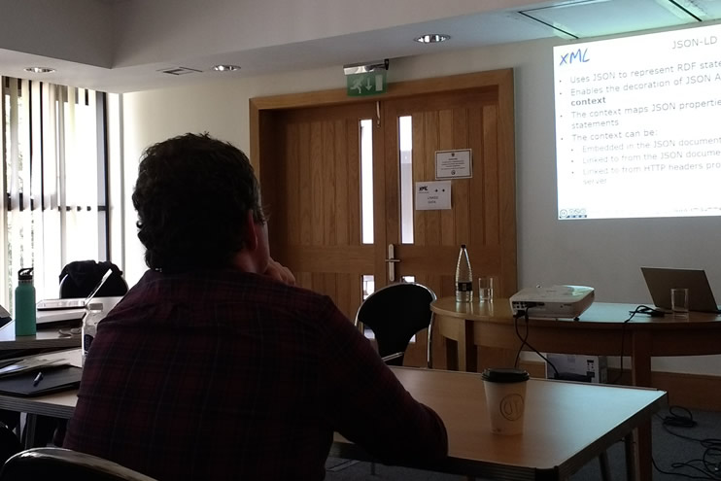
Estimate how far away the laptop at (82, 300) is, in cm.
370.7
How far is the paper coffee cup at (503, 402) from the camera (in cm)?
145.4
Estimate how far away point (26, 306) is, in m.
3.00
